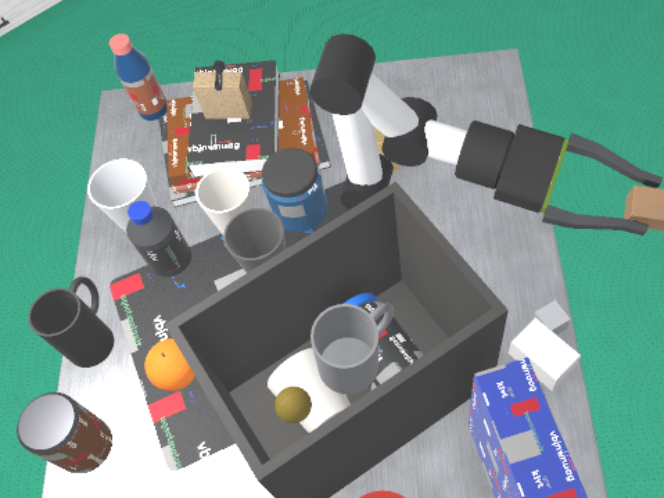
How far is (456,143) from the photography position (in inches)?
35.09

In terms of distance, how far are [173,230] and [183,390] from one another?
21.5 cm

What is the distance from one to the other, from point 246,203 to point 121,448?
0.358 meters

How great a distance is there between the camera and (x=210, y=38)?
8.002 ft

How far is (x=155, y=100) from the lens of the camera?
119.8 centimetres

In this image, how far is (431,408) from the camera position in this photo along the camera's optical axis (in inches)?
33.87

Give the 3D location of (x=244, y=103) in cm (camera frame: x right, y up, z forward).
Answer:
(-12.3, 20.6, 106.7)

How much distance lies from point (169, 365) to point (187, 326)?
164 millimetres

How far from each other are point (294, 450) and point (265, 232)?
39.4cm

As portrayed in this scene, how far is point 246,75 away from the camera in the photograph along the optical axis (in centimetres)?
113.8

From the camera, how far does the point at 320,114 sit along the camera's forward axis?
119.1 centimetres

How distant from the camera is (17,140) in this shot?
2321mm

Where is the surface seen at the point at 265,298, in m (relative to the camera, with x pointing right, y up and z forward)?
(-0.076, -0.057, 0.849)

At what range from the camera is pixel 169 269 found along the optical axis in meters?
1.060
